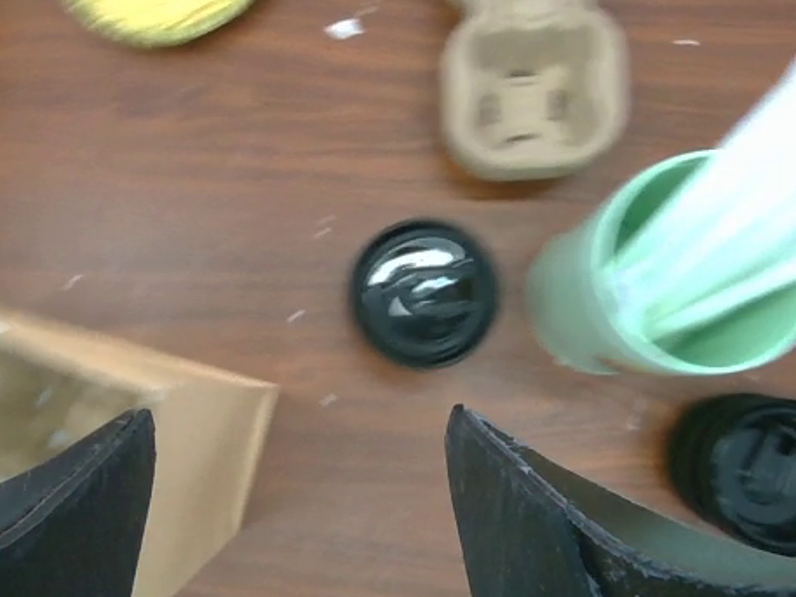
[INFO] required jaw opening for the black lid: 8.5 centimetres
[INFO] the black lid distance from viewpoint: 39.0 centimetres
